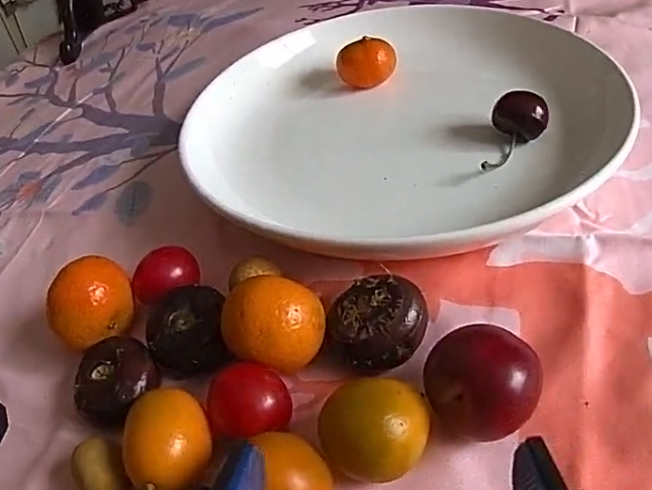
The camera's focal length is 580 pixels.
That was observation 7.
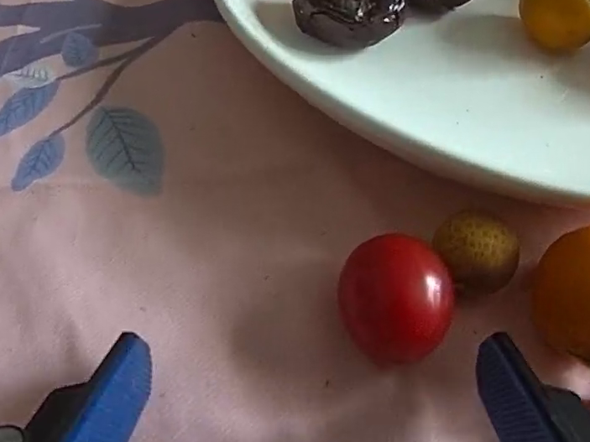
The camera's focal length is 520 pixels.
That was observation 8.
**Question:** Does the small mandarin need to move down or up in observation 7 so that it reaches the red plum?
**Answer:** down

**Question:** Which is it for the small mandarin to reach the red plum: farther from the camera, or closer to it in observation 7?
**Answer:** closer

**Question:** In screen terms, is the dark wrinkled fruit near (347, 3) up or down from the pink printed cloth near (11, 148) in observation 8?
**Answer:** up

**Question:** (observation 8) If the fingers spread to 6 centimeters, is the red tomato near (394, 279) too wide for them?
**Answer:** Nope.

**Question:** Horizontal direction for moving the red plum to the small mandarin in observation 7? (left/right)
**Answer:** left

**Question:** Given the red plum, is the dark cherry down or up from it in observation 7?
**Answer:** up

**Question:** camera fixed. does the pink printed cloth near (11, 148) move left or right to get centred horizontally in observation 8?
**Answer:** right

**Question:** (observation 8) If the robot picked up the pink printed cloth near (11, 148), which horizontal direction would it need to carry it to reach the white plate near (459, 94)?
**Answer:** right

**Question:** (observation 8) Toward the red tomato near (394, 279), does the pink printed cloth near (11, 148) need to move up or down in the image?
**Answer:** down

